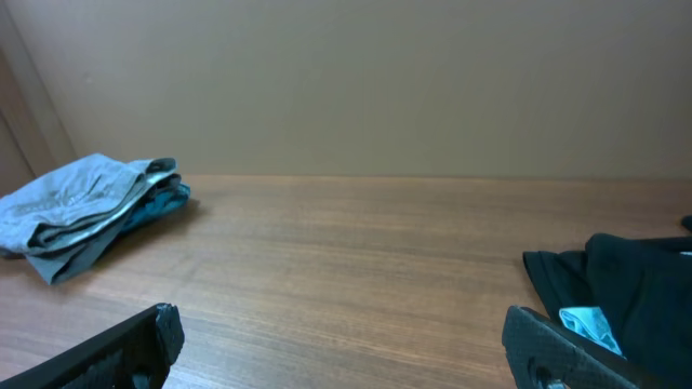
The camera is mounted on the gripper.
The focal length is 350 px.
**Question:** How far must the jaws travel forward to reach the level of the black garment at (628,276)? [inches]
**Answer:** 7.3 in

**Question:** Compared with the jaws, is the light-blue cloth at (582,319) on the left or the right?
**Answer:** right

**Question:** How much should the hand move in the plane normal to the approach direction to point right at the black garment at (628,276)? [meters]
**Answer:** 0.259 m right, 0.128 m down

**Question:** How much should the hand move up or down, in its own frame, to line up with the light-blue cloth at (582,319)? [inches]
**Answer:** 5.4 in down

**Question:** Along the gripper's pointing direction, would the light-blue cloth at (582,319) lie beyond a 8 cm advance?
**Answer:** yes

